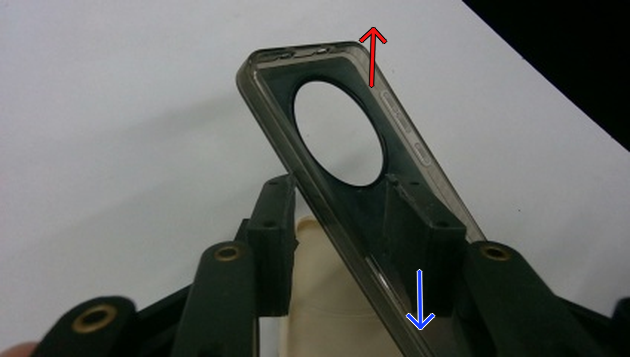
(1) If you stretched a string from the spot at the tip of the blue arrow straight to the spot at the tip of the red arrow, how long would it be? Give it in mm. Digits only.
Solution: 298
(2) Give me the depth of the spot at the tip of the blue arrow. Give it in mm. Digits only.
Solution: 93
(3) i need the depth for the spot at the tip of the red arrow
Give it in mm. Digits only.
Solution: 320
